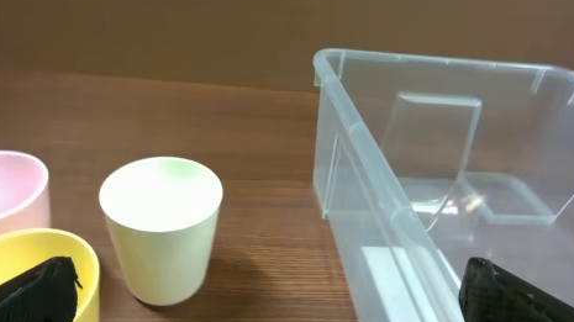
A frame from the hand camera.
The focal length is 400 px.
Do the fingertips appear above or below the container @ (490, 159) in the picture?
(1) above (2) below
2
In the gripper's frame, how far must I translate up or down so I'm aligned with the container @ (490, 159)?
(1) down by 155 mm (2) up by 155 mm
1
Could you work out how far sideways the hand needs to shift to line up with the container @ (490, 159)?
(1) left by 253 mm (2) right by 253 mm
2
